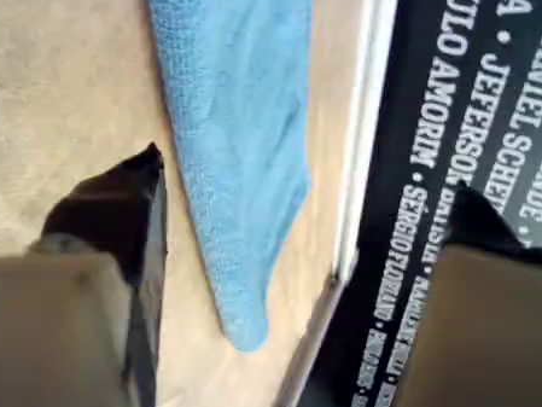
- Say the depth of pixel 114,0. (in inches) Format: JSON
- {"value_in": 7.1}
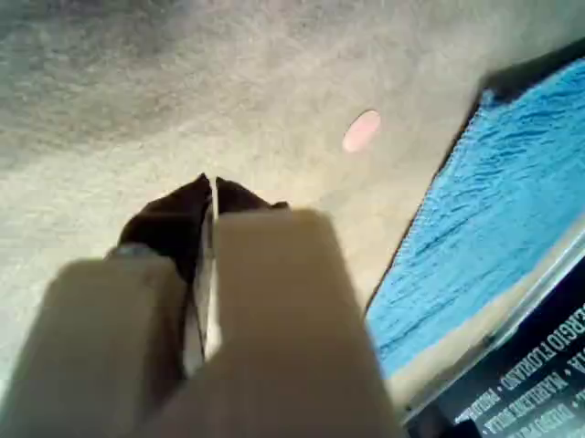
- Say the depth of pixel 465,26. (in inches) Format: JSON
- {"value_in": 4.4}
